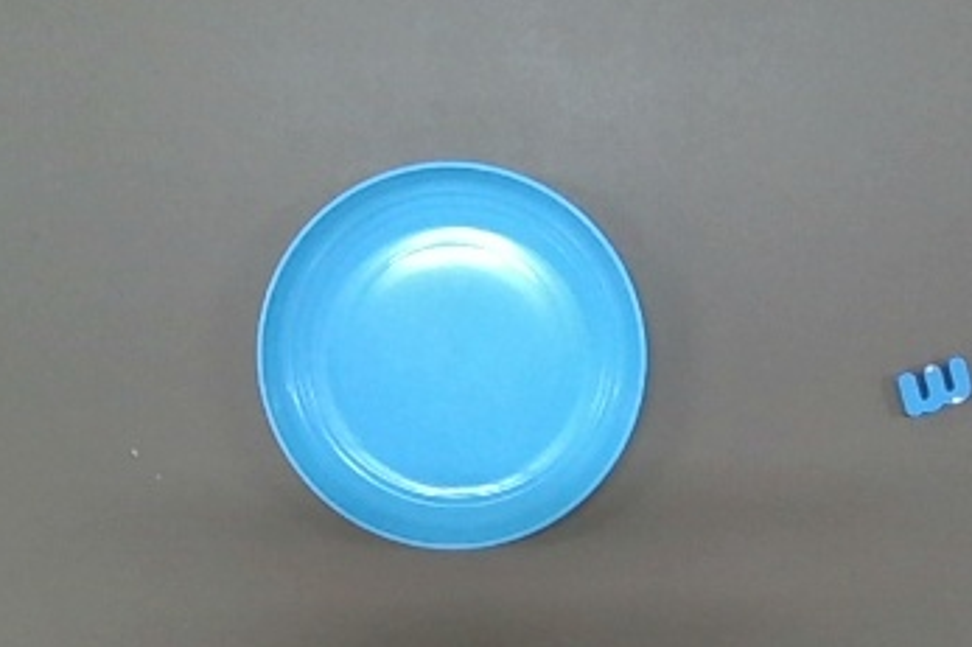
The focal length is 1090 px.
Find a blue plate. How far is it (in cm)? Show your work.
Location: (452, 354)
Edges: (259, 355), (645, 355)
Apparent span = 645 − 259 = 386 px
Physical span ≈ 19.7 cm
Distance = focal length × physical span / apparent span = 1090 × 19.7 / 386 = 55.6 cm
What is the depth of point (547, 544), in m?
0.59
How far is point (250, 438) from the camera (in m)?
0.58
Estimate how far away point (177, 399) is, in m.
0.58
